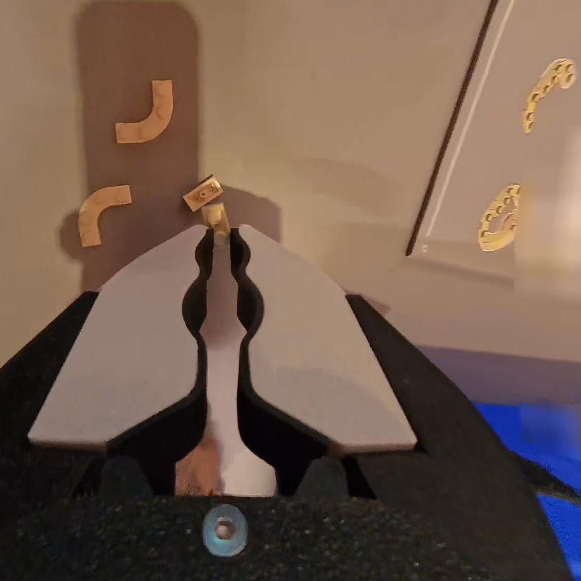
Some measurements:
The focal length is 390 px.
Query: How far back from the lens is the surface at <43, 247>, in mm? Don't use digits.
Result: one hundred fifty-four millimetres
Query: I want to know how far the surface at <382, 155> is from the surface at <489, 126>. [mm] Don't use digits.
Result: fifty-one millimetres
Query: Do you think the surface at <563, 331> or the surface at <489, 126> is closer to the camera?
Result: the surface at <489, 126>
